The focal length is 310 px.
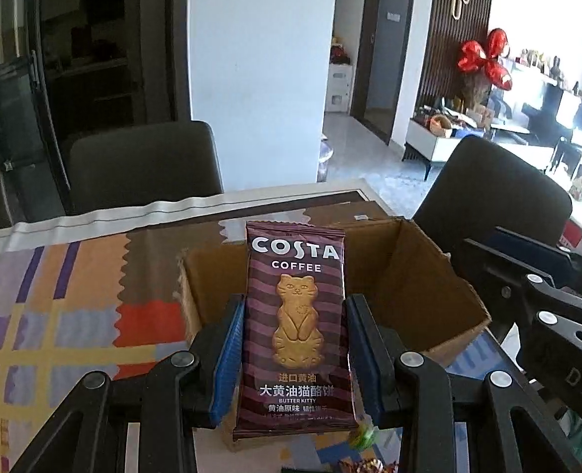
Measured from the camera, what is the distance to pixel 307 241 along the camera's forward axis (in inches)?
5.26

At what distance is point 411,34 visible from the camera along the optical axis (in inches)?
78.55

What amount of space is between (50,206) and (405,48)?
2.872 m

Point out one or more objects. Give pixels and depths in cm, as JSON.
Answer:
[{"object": "red-gold sweet", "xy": [367, 466], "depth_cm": 23.5}, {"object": "open cardboard box", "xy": [425, 284], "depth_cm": 29.6}, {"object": "brown Costa Coffee cat-biscuit packet", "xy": [294, 325], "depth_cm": 11.2}]

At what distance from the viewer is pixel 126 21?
1.002m

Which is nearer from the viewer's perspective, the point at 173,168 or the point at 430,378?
the point at 430,378

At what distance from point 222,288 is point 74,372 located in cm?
23.8

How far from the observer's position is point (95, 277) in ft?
1.336

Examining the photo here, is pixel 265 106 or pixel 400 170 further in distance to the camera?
pixel 400 170

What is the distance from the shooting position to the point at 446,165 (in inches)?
28.82

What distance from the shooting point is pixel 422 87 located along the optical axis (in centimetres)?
211.2

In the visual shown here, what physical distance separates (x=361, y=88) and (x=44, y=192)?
128.59 inches

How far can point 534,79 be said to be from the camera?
217.6cm

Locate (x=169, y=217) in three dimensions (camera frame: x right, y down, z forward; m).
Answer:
(-0.224, -0.035, 0.535)

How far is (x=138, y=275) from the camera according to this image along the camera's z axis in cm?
42.1

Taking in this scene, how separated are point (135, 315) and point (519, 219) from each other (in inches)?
31.05

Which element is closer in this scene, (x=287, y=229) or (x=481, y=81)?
(x=287, y=229)

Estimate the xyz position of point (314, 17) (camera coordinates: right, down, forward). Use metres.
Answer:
(0.092, -0.897, 1.021)
